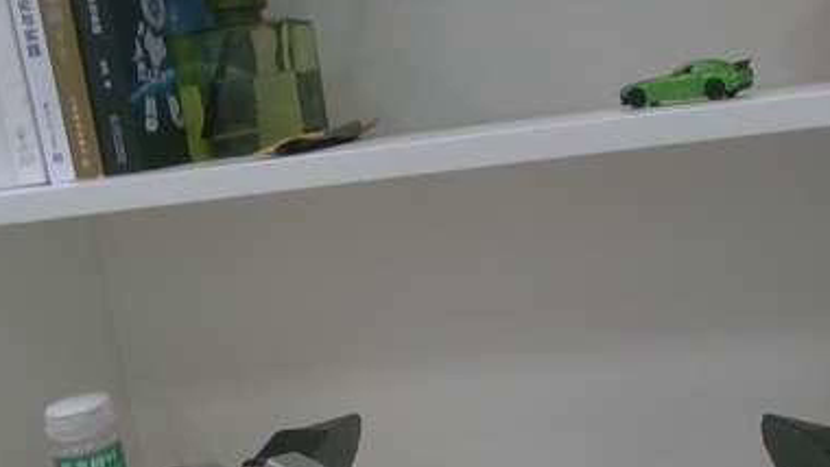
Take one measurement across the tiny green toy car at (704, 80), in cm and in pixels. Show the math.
Real span: about 7.9 cm
Opposite edges: (624, 89), (754, 75)
Span in pixels = sqrt((754 - 624)^2 + (89 - 75)^2) = 131 px
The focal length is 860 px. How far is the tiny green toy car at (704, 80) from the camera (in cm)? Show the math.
Depth = focal length * real span / span in pixels = 860 * 7.9 / 131 = 51.9 cm
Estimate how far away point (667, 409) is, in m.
0.734
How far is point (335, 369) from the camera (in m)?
0.756
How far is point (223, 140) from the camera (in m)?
0.602
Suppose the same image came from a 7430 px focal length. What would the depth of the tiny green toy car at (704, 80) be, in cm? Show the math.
Depth = focal length * real span / span in pixels = 7430 * 7.9 / 131 = 448.1 cm
